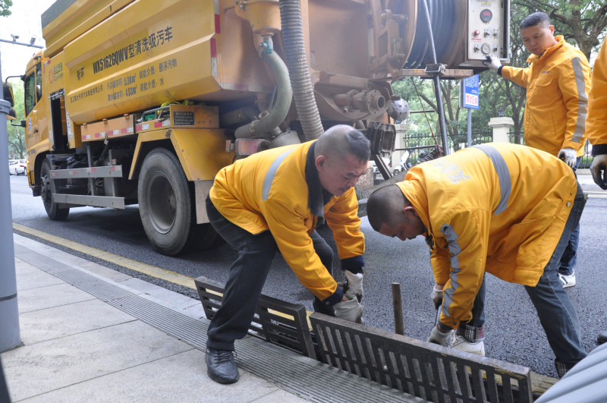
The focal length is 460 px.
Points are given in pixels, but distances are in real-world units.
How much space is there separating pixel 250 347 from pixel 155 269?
2.36m

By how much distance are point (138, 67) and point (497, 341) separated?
4.39 meters

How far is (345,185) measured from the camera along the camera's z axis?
7.16 ft

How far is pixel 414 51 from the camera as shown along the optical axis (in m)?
4.96

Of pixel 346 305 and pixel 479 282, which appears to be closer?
pixel 479 282

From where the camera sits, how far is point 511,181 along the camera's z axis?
2068mm

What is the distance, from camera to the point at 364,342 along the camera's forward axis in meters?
2.16

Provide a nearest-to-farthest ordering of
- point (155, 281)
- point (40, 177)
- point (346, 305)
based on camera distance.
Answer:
1. point (346, 305)
2. point (155, 281)
3. point (40, 177)

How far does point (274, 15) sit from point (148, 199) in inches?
101

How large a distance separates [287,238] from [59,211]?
7.55 meters

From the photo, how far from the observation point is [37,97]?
322 inches

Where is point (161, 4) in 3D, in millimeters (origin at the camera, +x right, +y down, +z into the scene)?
(-1379, -1923, 4516)

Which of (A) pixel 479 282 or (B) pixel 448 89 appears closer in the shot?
(A) pixel 479 282

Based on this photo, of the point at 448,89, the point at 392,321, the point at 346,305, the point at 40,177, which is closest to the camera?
the point at 346,305

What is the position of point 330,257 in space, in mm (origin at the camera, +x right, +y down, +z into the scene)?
(163, 339, 2799)

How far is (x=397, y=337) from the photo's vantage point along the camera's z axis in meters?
2.05

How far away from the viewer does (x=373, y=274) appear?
420 centimetres

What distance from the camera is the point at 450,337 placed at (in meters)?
2.50

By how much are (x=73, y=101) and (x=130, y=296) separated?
4.17m

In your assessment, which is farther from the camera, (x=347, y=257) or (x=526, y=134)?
(x=526, y=134)

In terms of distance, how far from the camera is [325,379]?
7.23 ft

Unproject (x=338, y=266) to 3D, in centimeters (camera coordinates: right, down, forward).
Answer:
(34, 63, 450)

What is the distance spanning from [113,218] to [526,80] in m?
7.46
